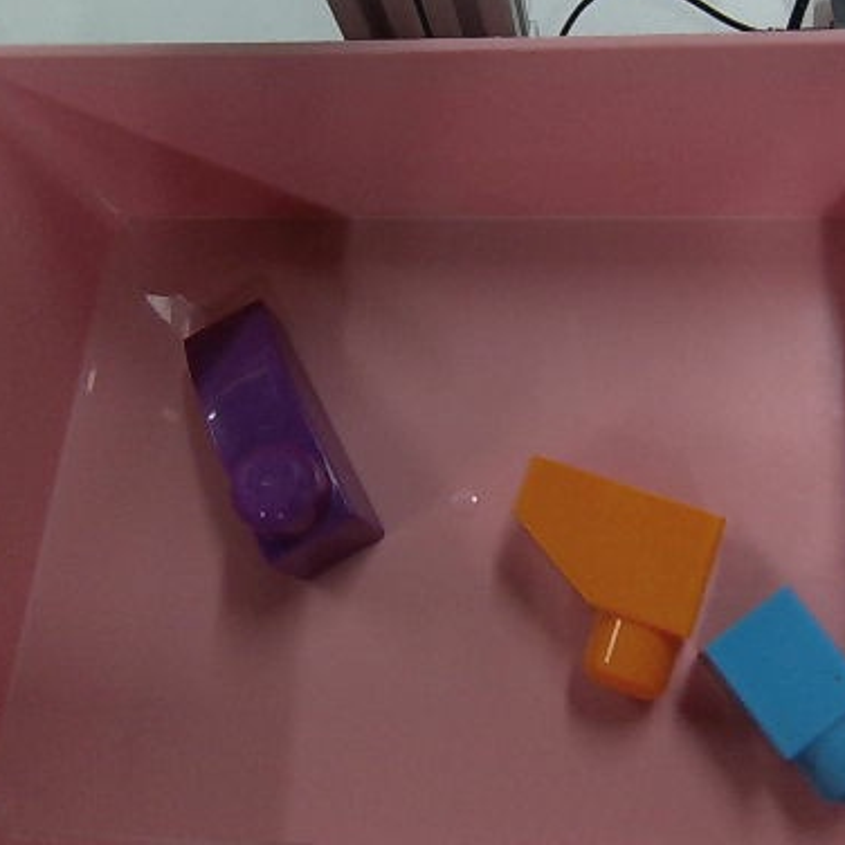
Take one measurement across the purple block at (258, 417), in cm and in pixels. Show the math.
Actual size ≈ 9.3 cm
Edge pixels: (213, 325), (330, 563)
Size in pixels = √((330 - 213)² + (563 - 325)²) = 265 px
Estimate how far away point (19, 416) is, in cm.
35.6
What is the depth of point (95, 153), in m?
0.371
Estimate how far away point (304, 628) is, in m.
0.346
